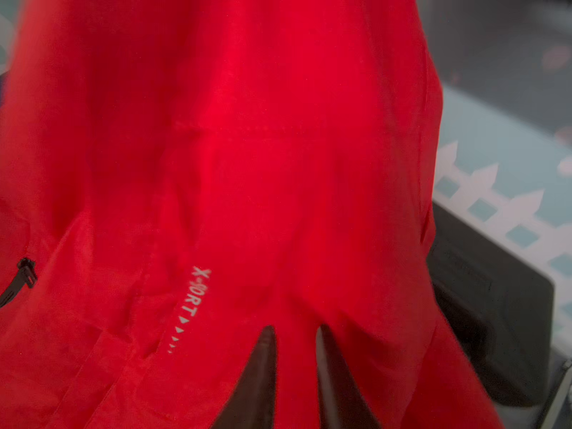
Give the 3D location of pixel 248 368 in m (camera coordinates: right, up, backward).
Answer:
(-0.011, -0.043, -0.074)

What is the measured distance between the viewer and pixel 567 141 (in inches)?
10.85

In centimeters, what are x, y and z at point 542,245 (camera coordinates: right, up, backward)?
(38.6, -4.3, -34.2)

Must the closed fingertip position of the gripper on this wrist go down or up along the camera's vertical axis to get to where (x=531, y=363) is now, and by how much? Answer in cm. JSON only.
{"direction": "down", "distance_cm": 11.5}

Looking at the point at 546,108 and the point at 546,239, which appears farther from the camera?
the point at 546,239

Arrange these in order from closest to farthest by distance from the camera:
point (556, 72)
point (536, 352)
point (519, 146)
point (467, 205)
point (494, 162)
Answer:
1. point (556, 72)
2. point (536, 352)
3. point (519, 146)
4. point (494, 162)
5. point (467, 205)

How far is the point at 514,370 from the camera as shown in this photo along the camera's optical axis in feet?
0.875

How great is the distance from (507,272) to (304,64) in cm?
43.6

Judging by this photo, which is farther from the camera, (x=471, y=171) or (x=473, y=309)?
(x=471, y=171)

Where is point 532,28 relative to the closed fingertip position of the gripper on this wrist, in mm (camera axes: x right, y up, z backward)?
(276, 246, -157)

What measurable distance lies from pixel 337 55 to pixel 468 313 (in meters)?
0.363

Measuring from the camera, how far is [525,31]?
258mm

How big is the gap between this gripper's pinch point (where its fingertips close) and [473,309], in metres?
0.325

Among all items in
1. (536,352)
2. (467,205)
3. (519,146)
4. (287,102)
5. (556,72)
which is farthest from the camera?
(467,205)

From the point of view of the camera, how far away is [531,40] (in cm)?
25.8

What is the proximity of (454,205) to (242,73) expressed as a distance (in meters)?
0.451

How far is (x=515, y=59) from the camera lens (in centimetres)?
27.4

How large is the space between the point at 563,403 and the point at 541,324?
9.7cm

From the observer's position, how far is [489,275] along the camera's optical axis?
33.6cm

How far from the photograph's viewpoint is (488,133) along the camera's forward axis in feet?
1.073

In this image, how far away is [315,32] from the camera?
78mm

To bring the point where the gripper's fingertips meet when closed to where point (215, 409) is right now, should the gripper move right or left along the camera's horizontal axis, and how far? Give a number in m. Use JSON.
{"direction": "left", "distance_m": 0.049}

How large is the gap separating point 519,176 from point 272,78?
0.415 metres

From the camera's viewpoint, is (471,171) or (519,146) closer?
(519,146)

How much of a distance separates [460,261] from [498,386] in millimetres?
143

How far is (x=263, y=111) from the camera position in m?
0.084

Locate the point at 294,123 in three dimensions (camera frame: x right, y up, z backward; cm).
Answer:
(0.3, 3.1, -8.6)
